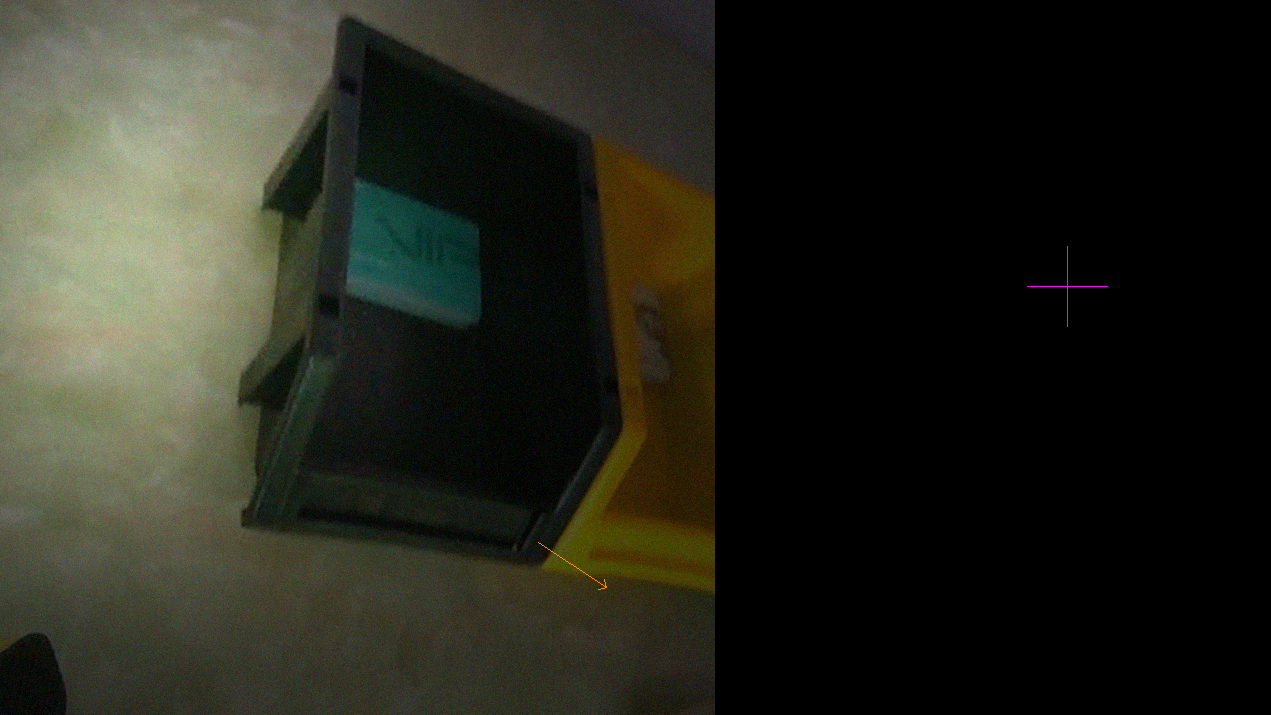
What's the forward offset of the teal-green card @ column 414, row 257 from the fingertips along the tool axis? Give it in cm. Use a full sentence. Along the tool axis, the teal-green card @ column 414, row 257 sits beyond the tool tip by 25.7 centimeters.
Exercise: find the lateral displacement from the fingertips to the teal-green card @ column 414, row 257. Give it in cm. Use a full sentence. The lateral move that lines the hand up with the teal-green card @ column 414, row 257 is 0.3 centimeters to the left.
